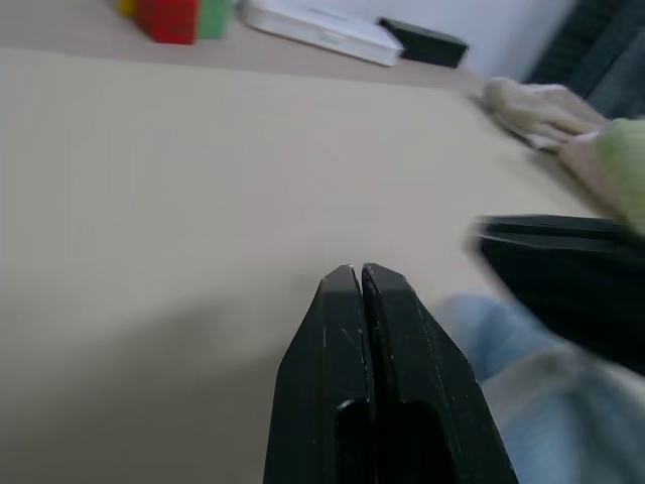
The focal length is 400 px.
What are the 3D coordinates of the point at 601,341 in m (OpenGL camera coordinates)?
(0.079, -0.028, -0.111)

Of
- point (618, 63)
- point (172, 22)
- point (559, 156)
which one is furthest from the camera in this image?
point (618, 63)

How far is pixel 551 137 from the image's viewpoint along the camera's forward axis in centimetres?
46.9

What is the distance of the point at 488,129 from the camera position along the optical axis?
1.539ft

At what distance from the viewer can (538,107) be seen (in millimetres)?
484

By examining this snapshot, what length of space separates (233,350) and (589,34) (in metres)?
1.11

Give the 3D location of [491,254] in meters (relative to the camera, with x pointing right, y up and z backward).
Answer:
(0.050, -0.003, -0.118)

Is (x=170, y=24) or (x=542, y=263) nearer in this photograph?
(x=542, y=263)

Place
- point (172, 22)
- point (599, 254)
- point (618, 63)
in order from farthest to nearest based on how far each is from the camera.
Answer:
point (618, 63) → point (172, 22) → point (599, 254)

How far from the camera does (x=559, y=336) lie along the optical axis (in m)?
0.12

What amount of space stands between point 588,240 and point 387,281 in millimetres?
70

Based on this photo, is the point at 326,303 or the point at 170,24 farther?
the point at 170,24

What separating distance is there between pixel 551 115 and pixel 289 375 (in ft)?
1.71

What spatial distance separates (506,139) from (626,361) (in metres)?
0.41

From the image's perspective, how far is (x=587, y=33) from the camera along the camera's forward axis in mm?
891

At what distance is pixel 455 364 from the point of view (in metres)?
0.07

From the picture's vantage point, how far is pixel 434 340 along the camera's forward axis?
68mm

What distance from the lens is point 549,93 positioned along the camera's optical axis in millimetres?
546

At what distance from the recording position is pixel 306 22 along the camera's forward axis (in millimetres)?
466

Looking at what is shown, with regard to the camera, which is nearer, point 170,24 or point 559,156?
point 170,24

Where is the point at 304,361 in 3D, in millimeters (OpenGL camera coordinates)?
(-3, -19, -65)

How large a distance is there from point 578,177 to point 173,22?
17.15 inches
